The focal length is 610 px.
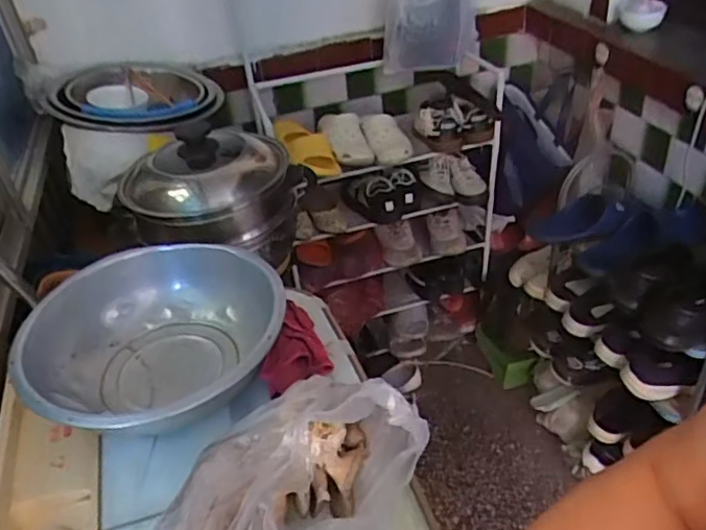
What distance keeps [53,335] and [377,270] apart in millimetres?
1201

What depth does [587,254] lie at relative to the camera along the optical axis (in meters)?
1.38

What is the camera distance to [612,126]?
1.57m

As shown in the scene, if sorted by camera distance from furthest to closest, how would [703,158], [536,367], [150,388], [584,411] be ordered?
[536,367]
[584,411]
[703,158]
[150,388]

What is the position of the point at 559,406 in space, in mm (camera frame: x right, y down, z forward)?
(584, 401, 1729)

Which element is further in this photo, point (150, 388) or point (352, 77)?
point (352, 77)

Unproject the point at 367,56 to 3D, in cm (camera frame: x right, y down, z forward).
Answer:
(3.9, -56.9, 166.7)

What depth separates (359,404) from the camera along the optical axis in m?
0.52

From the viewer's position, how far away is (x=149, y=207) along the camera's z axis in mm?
984

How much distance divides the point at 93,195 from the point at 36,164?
0.19 metres

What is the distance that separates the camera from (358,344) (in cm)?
205.3

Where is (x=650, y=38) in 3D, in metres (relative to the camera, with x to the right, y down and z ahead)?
(0.702, -0.537, 1.443)

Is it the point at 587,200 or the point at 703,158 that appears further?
the point at 587,200

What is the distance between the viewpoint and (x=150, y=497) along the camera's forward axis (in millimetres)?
697

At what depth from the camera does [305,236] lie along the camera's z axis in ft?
5.62

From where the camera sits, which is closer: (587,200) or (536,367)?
(587,200)

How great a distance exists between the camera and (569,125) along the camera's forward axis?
1.70 meters

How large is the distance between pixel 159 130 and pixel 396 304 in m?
1.03

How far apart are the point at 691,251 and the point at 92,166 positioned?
1280mm

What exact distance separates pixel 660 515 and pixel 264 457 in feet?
1.05

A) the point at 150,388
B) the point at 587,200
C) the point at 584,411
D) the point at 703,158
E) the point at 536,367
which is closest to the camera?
the point at 150,388

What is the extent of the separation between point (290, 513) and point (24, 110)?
1260mm

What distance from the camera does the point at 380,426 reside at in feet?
1.96
